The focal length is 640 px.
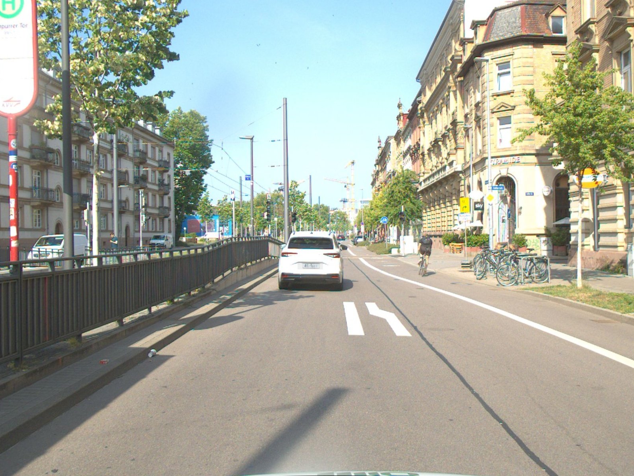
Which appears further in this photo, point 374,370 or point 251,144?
point 251,144

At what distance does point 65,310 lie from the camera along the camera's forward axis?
712cm

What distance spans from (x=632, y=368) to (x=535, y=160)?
115 feet

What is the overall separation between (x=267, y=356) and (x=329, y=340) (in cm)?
142

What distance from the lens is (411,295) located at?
54.8ft

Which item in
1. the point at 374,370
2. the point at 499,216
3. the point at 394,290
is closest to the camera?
the point at 374,370

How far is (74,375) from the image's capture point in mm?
6487

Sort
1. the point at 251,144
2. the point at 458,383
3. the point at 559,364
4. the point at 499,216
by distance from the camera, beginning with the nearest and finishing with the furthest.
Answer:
the point at 458,383, the point at 559,364, the point at 251,144, the point at 499,216

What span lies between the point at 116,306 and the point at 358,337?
357 cm

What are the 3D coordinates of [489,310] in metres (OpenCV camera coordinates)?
(3.68, 1.48, 13.56)

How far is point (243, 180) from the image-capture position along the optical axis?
24.4m

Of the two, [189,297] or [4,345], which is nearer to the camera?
[4,345]

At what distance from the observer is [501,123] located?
44.8 meters

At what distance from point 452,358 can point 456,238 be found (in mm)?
42502

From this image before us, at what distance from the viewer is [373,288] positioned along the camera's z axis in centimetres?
1869

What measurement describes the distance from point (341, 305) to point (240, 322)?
11.5 ft

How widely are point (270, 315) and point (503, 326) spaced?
432 cm

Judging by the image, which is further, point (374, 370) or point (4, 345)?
point (374, 370)

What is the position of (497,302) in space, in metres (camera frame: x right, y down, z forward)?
(4.37, 1.47, 15.37)

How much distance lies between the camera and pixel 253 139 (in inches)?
972

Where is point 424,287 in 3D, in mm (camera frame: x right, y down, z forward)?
(3281, 1428, 19421)

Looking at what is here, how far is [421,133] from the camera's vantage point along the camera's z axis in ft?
245

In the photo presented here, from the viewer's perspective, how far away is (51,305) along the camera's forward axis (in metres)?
6.72
